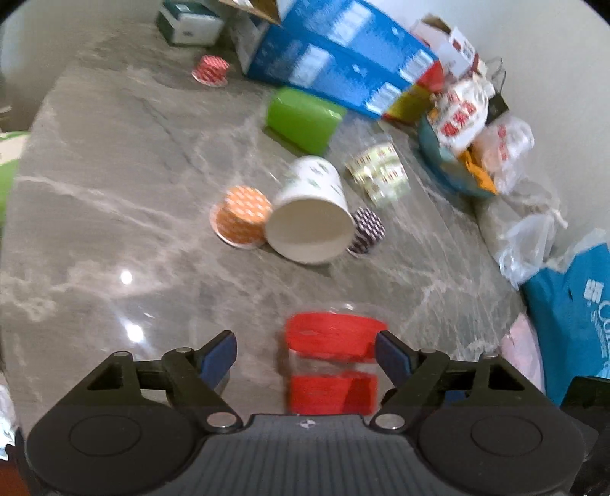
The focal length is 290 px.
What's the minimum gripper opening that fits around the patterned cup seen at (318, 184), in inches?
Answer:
2.5
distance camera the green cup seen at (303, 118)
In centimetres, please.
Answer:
28.4
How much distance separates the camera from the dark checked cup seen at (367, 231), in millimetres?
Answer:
269
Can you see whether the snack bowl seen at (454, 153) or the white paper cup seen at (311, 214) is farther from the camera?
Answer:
snack bowl
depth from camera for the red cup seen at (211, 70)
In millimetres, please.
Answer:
294
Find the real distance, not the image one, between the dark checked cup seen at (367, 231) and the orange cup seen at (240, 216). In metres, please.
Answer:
0.126
